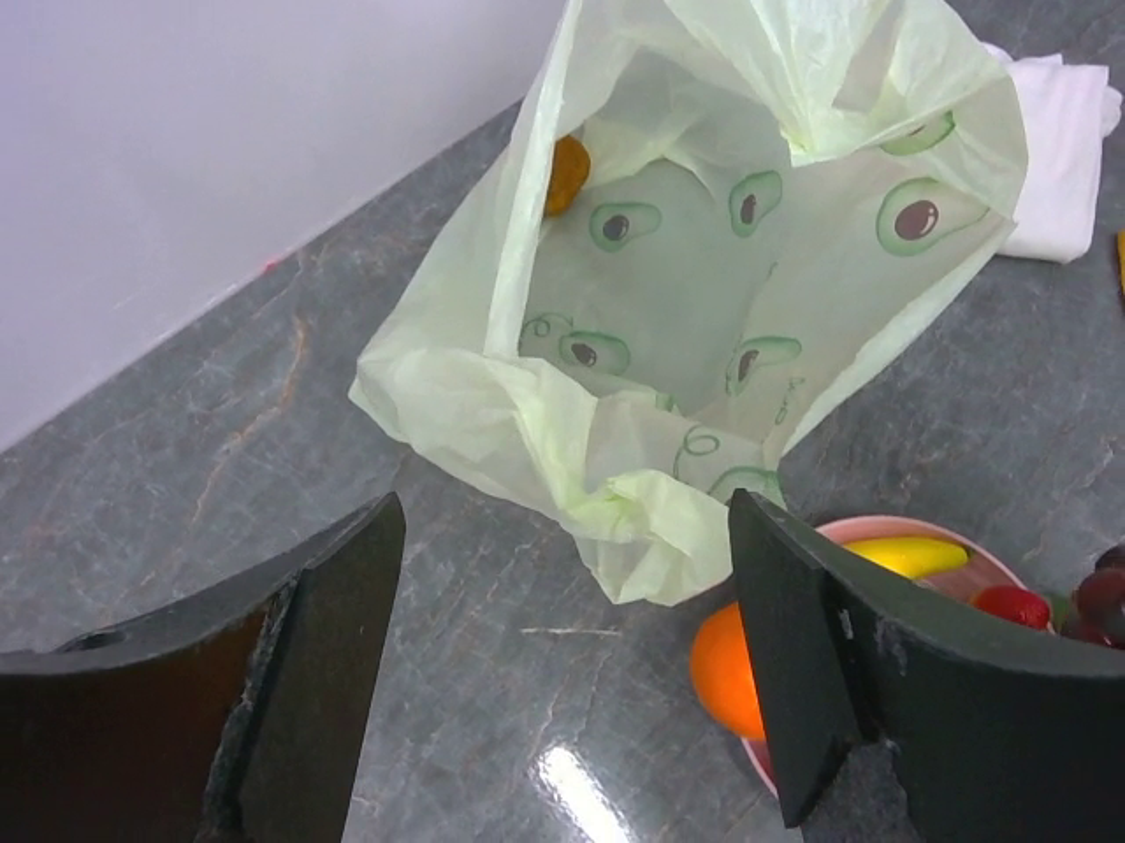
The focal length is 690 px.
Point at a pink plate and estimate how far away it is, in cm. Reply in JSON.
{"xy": [987, 571], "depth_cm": 43.1}
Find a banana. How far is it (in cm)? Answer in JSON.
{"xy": [916, 557], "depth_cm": 42.1}
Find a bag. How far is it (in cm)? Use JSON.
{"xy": [603, 355], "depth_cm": 52.1}
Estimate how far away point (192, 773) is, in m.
0.067
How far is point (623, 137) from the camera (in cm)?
56.6
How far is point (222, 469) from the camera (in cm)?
52.9
